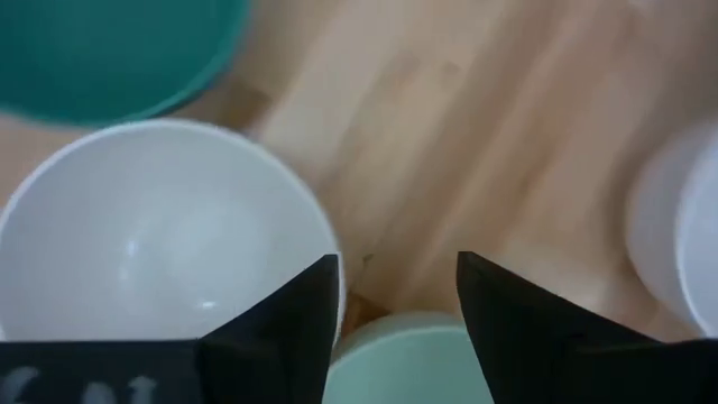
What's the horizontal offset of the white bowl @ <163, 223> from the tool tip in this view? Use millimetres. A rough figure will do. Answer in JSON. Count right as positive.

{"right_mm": -124}

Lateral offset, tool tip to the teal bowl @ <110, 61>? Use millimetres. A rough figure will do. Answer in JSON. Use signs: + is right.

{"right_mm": -146}

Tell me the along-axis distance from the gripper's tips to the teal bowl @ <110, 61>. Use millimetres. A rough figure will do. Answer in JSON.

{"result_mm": 111}

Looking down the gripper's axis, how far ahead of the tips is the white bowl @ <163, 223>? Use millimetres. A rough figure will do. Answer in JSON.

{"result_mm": 93}

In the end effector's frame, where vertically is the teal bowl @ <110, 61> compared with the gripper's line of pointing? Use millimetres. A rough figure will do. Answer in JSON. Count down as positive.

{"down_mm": -62}

